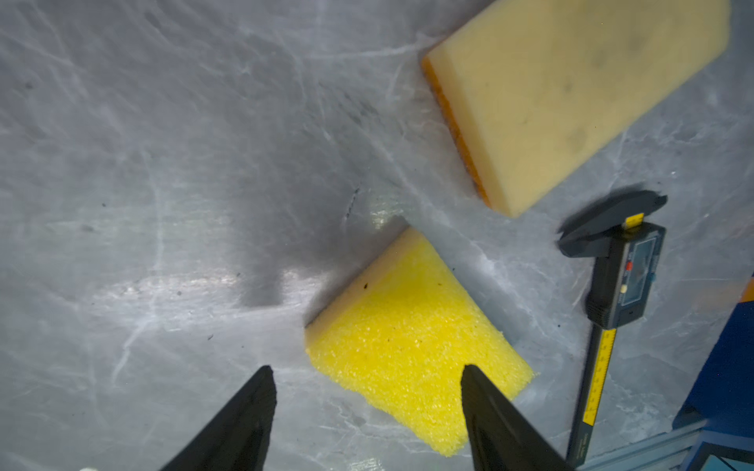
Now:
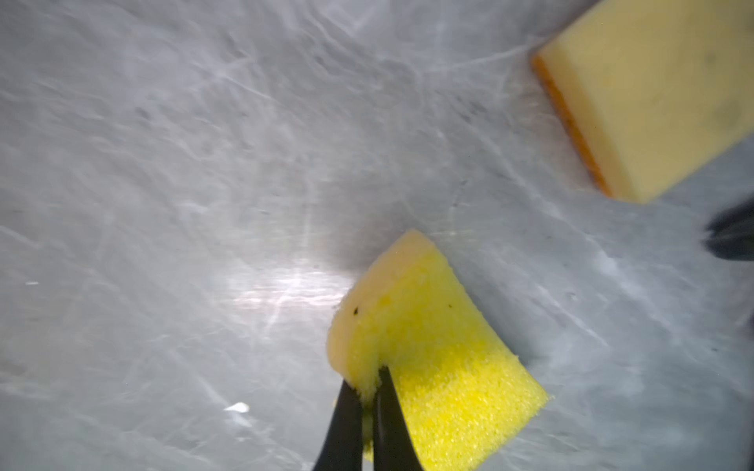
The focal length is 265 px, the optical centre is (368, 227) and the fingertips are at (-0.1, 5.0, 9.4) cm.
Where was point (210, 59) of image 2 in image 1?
out of view
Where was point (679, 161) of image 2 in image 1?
[542, 179]
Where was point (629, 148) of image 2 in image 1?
[504, 165]
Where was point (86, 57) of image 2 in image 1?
out of view
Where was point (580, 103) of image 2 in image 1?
[464, 116]
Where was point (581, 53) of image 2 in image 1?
[465, 65]
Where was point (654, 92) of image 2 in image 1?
[524, 113]
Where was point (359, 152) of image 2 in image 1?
[225, 151]
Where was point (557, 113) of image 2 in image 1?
[446, 122]
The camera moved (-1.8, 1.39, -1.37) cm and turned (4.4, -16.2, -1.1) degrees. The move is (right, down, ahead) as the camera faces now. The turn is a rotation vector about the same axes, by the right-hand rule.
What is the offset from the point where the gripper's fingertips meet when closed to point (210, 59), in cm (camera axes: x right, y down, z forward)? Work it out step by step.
Match in image 1: out of view, so can't triangulate
Depth by eye ~ 11.4 cm
Right of the camera ~ -6.8 cm
Down from the camera ~ -6.8 cm
Offset = (right, down, depth) - fingertips = (-6.8, -6.8, 11.4) - (-0.1, 5.0, 9.4) = (-6.7, -11.8, 2.0) cm
Is that point where the fingertips would close? no
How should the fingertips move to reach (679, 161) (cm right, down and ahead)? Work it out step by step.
Match in image 1: (542, 179)
Lens distortion: small
With the camera's turn undone = (542, 179) rotated by (-4.4, 16.2, 1.1) degrees = (676, 194)
Shift in y = 194 - 161 = 33 px
Pixels from centre = 194 - 227 = -33 px
Depth = (focal length * move down - pixels from centre * move ahead) / shift = (265 * 1.39 - (-33) * (-1.37)) / 33 = (368.35 - 45.21) / 33 = 323.14 / 33 = 9.8 cm
Right of the camera = (x - centre x) * depth / focal length = (679 - 368) * 9.8 / 265 = 11.5 cm
Down from the camera = (y - centre y) * depth / focal length = (161 - 227) * 9.8 / 265 = -2.4 cm
Offset = (right, down, depth) - fingertips = (11.5, -2.4, 9.8) - (-0.1, 5.0, 9.4) = (11.6, -7.4, 0.4) cm
Is that point where the fingertips would close? no
